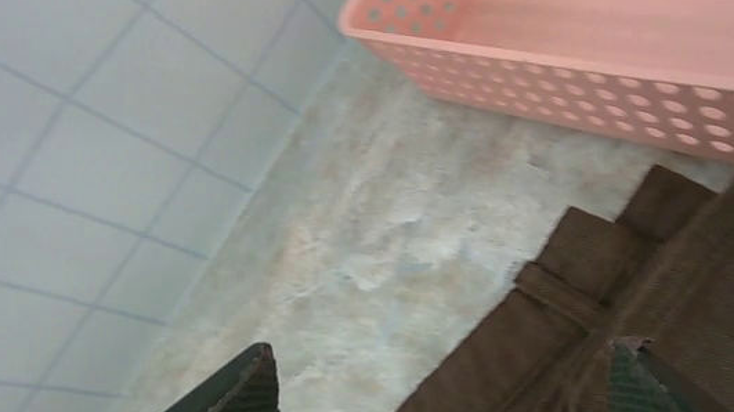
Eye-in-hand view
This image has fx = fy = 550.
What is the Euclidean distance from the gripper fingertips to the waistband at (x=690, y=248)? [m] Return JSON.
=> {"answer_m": 0.161}
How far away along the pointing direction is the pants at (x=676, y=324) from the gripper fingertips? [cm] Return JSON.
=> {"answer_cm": 9.8}
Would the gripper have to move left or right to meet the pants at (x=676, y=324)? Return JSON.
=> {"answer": "right"}
